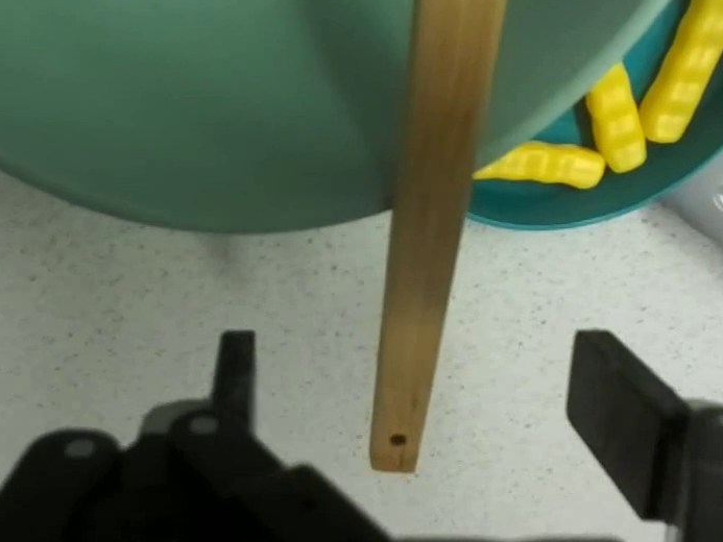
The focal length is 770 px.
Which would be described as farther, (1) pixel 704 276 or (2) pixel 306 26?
(1) pixel 704 276

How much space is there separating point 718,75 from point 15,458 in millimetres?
310

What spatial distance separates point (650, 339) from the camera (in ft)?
1.075

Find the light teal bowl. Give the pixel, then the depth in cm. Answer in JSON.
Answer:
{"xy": [118, 102], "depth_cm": 17.5}

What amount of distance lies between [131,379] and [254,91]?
0.158 metres

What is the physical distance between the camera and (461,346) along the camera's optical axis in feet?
1.042

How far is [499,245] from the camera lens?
28.8cm

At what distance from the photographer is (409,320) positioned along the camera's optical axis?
17.7 cm

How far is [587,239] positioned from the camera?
0.291 m

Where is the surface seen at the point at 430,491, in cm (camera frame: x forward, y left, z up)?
(37.6, -3.2, -10.6)

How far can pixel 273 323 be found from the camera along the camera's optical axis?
0.298 meters

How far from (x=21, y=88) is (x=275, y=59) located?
7.4cm

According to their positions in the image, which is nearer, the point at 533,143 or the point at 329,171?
the point at 329,171

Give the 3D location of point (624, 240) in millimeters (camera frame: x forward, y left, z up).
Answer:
(294, -95, 11)

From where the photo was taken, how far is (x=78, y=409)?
0.315 metres

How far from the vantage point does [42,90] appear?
0.162m

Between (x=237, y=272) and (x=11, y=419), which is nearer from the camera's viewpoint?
(x=237, y=272)

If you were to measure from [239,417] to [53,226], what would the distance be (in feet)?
0.535
